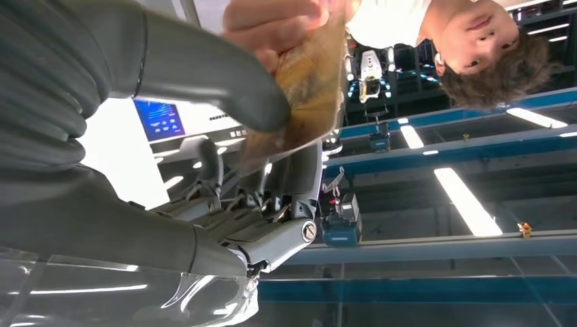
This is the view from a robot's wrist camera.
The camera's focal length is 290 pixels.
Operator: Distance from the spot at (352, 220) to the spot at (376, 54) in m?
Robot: 2.77
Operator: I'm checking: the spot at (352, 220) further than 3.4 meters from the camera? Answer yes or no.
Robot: No.
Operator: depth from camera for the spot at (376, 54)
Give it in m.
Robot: 4.00
